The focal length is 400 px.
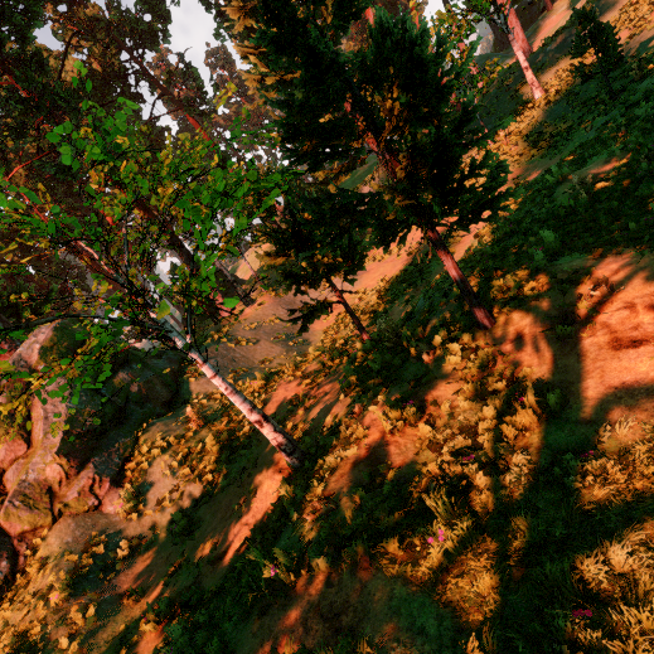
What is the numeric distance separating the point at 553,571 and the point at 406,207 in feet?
13.7

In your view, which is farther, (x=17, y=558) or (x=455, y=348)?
(x=17, y=558)

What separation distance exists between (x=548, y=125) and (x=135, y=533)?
22934 millimetres

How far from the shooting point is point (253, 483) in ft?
29.3

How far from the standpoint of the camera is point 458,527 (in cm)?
434

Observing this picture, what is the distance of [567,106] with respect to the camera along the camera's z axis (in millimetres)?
18523

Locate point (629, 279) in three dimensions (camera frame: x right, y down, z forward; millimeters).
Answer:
(4349, -680, 5565)

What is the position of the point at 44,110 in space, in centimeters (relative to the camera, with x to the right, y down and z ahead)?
(-1325, -1021, 2001)

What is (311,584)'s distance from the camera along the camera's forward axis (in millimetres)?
4761

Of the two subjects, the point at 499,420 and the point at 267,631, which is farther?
the point at 499,420

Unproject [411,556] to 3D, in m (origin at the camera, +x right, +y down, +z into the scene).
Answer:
(0.95, 2.55, 4.37)

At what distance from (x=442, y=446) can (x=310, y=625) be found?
8.65ft

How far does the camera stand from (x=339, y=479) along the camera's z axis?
6.05m

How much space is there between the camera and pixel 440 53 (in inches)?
198

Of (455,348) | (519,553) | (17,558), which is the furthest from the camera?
(17,558)

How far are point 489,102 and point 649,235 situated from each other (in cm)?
2357

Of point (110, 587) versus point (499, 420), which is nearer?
point (499, 420)

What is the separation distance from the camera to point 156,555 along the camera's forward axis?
9.09 metres

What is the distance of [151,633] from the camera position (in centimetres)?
705

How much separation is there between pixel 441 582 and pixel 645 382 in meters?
3.14

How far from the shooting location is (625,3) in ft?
68.7

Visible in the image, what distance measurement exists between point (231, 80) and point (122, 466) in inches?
2811

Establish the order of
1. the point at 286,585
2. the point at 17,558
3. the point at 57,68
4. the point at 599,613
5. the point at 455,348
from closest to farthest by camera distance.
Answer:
the point at 599,613 < the point at 286,585 < the point at 455,348 < the point at 17,558 < the point at 57,68
